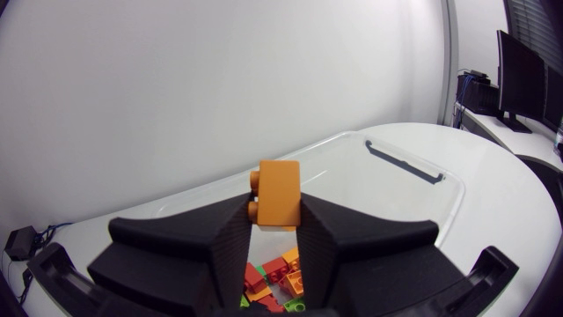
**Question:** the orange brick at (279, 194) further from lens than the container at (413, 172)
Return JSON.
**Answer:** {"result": false}

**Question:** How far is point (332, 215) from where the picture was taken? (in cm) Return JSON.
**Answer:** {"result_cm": 6.2}

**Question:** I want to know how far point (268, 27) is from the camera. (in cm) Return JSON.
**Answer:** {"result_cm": 43.6}

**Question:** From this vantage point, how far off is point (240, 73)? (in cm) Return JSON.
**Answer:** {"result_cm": 45.3}

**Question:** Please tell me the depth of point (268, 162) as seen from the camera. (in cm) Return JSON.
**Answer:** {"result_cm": 10.2}

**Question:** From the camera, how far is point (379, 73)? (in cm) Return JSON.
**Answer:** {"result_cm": 66.7}

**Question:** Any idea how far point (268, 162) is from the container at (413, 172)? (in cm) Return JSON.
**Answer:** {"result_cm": 20.0}

